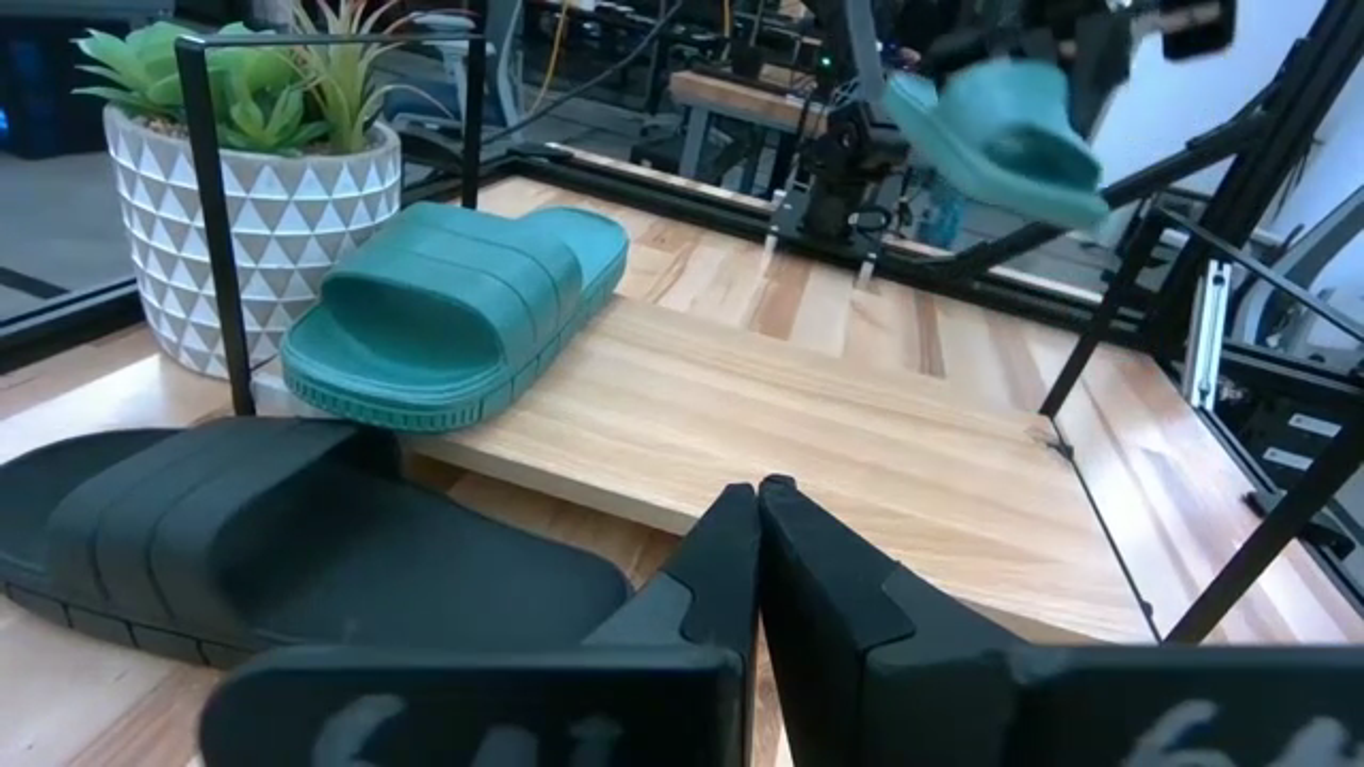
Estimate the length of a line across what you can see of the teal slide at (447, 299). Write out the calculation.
True span ≈ 10.1 cm
Endpoints: (377, 235), (534, 380)
Apparent span = √((534 - 377)² + (380 - 235)²) = 214 px
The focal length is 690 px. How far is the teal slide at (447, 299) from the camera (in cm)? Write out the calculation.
Distance = focal length · true span / apparent span = 690 · 10.1 / 214 = 32.6 cm
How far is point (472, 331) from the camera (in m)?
0.31
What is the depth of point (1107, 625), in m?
0.28
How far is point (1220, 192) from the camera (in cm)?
65.6
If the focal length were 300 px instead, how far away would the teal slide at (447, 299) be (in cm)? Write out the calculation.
Distance = focal length · true span / apparent span = 300 · 10.1 / 214 = 14.2 cm
